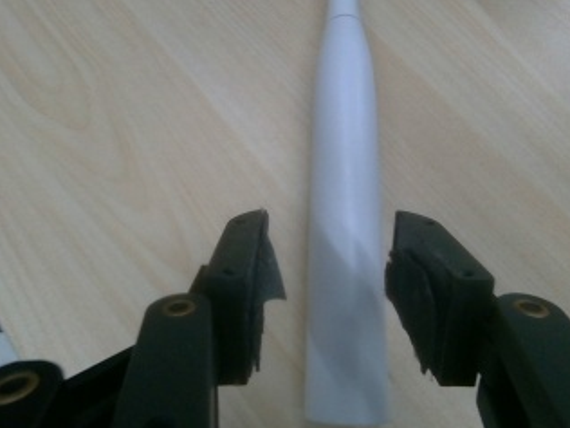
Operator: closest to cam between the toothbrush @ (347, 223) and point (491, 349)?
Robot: Point (491, 349), by the look of it.
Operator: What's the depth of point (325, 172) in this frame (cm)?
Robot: That's 14.6 centimeters.
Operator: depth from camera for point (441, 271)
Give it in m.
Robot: 0.075 meters, roughly.
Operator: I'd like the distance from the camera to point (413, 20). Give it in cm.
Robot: Close to 18.3 centimeters.
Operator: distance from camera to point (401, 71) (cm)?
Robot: 17.5 centimeters or so.
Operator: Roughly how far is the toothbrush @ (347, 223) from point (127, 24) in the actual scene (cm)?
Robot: approx 13.7 centimeters
